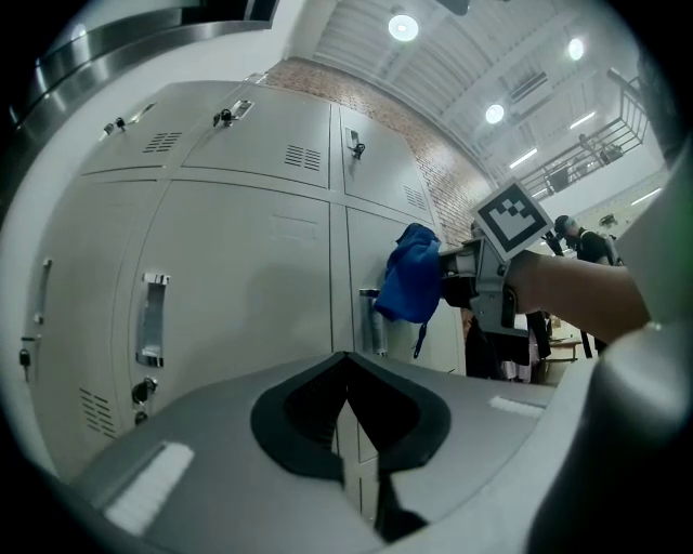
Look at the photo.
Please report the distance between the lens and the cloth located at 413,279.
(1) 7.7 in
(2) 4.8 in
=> (1) 7.7 in
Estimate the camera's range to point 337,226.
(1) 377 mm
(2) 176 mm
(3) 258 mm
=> (3) 258 mm
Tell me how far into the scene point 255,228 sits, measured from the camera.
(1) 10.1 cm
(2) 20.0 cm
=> (2) 20.0 cm
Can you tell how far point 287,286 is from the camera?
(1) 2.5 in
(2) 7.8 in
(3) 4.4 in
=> (2) 7.8 in
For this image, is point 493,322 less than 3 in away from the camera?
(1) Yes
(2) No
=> (2) No
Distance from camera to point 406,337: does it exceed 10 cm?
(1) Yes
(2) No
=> (1) Yes
